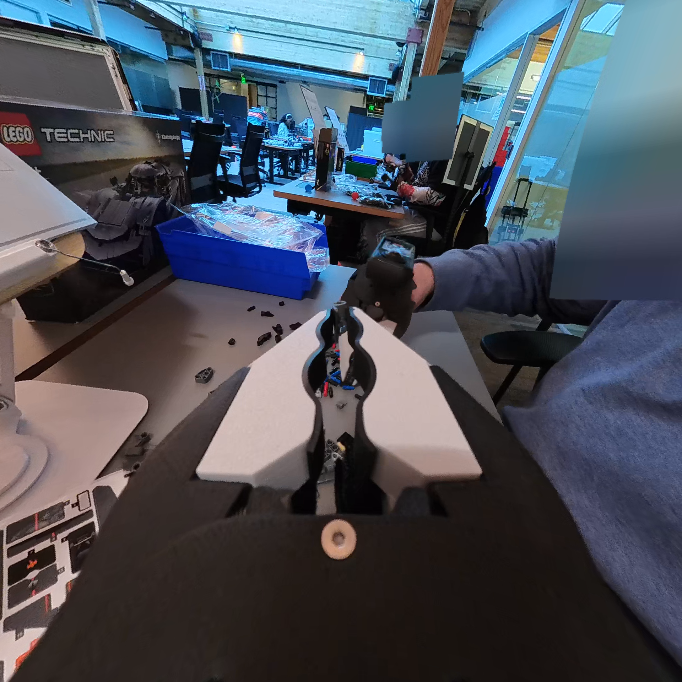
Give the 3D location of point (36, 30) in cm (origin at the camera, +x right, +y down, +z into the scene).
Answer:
(-57.5, -58.7, 54.1)

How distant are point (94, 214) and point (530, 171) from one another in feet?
14.743

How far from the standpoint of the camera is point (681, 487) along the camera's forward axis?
207mm

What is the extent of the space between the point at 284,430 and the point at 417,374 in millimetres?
45

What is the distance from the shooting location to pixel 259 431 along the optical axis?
0.240ft

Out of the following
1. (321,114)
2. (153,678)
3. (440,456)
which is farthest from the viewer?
(321,114)

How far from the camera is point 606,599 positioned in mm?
46

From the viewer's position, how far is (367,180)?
2573mm

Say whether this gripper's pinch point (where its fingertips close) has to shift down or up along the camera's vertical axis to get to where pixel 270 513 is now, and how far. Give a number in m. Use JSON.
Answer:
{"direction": "down", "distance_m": 0.049}

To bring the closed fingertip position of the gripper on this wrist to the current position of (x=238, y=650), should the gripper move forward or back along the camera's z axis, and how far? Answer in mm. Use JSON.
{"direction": "back", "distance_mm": 113}

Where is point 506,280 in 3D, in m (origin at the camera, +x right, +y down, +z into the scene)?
(0.250, -0.091, 0.431)

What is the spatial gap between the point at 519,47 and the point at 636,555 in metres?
6.411

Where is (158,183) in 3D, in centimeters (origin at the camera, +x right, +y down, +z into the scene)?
(-35.0, -30.2, 54.8)

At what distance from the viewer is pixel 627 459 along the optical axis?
239 millimetres

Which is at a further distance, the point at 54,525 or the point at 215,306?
the point at 215,306

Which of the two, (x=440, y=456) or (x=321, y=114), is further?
(x=321, y=114)

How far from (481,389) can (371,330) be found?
15.04 inches

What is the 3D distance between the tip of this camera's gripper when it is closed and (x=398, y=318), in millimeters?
218

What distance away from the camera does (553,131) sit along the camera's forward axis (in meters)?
3.125

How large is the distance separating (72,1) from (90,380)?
8.646 metres

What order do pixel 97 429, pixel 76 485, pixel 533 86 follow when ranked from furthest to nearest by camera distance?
pixel 533 86 > pixel 97 429 > pixel 76 485

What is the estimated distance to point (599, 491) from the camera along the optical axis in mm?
247

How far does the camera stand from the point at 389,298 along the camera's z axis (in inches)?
13.88

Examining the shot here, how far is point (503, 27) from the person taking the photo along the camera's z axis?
14.673 feet

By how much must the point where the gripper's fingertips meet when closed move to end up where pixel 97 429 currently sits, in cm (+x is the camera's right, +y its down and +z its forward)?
(-24.9, 10.6, 14.1)

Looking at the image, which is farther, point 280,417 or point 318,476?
point 318,476
